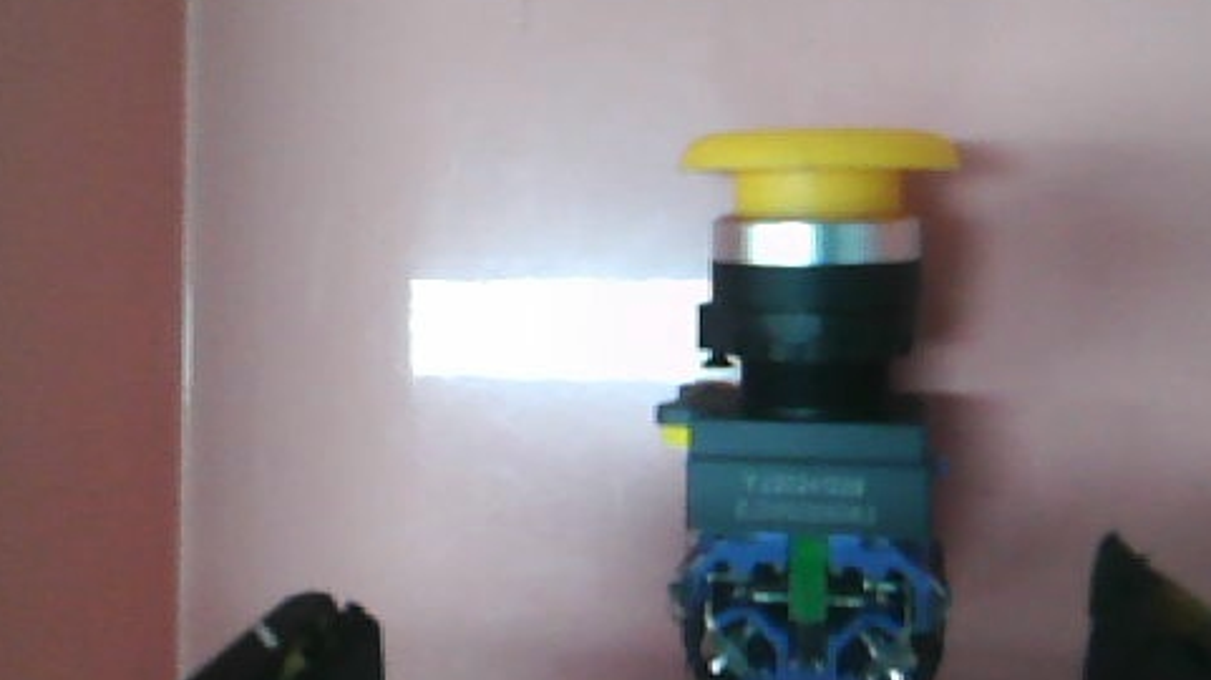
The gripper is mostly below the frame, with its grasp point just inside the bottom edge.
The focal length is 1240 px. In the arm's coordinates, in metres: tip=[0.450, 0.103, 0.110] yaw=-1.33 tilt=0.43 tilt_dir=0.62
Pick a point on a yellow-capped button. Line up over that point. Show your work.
Yellow-capped button: at (794, 175)
Spot straight below the gripper: (784, 596)
Offset right in the picture ≈ 0.003 m
Offset up in the picture ≈ 0.054 m
Picture right, in the arm's axes = (cos(yaw), sin(yaw)) = (cos(-1.33), sin(-1.33)) = (0.238, -0.971)
Picture up, in the arm's axes = (-sin(yaw), cos(yaw)) = (0.971, 0.238)
Move = offset right × picture right + offset up × picture up = 0.003 × (0.238, -0.971) + 0.054 × (0.971, 0.238) = (0.053, 0.010) m
Target = tip + move = (0.450, 0.103) + (0.053, 0.010) = (0.503, 0.113) m
Distance to move = √(0.053² + 0.010²) = 0.054 m
Lined up already (within 0.02 m)? 0.054 ≥ 0.02, so no
